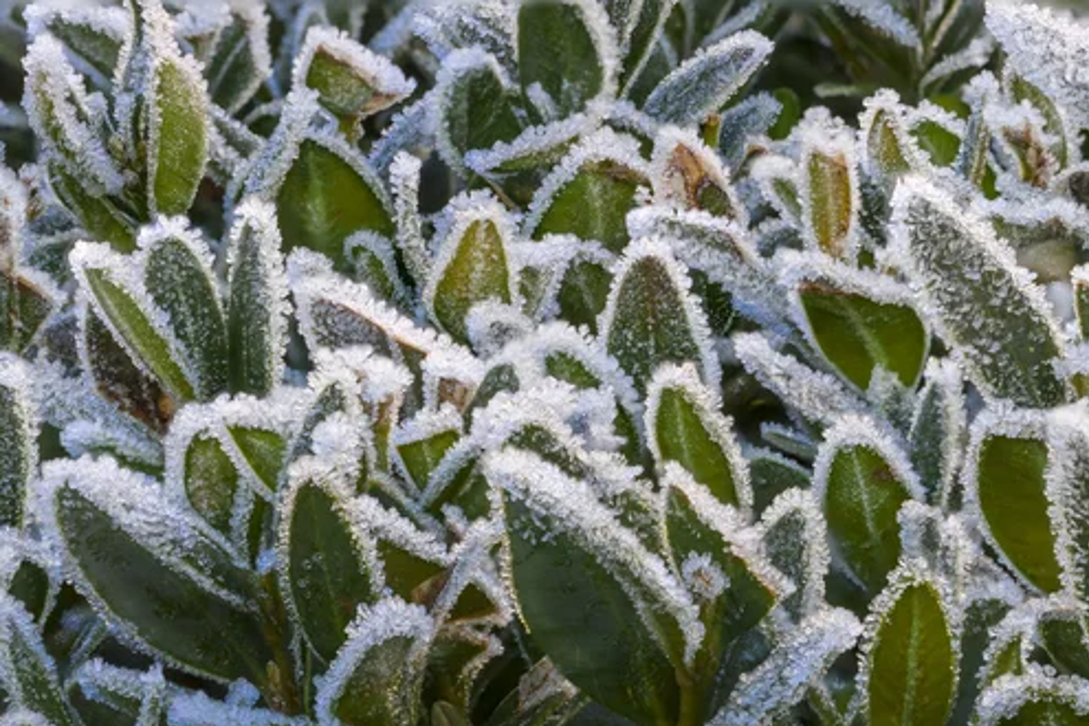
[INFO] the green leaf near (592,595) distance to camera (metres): 0.161
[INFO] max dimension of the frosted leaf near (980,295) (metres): 0.021
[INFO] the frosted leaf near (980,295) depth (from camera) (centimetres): 17.7
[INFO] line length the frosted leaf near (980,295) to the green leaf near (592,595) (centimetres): 4.0
